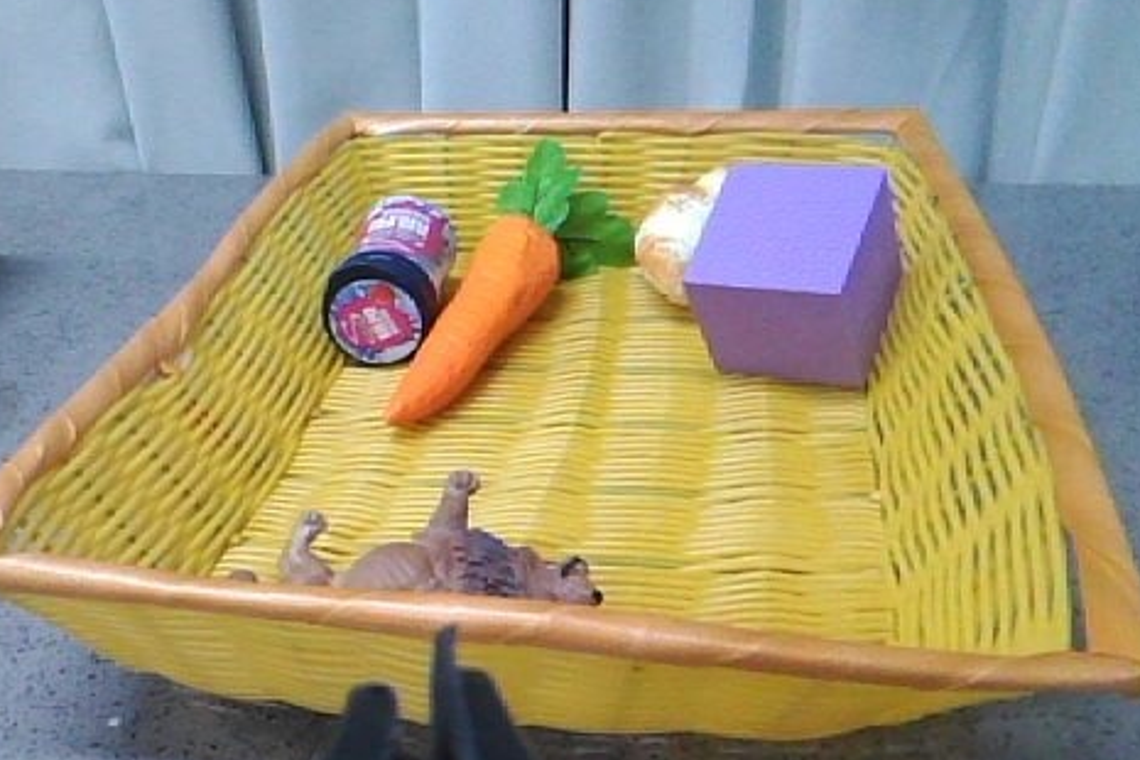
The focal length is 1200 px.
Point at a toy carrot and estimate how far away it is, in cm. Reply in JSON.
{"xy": [552, 231], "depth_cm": 55.1}
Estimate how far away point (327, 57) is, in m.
0.735
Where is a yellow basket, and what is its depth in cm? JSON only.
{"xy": [827, 562], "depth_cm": 38.7}
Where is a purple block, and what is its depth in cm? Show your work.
Location: (793, 273)
Endpoints: (781, 376), (806, 164)
Apparent span = √((806 − 781)² + (376 − 164)²) = 213 px
True span ≈ 8.1 cm
Depth = focal length × true span / apparent span = 1200 × 8.1 / 213 = 45.6 cm
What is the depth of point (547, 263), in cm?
53.7
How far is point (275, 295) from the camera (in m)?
0.508
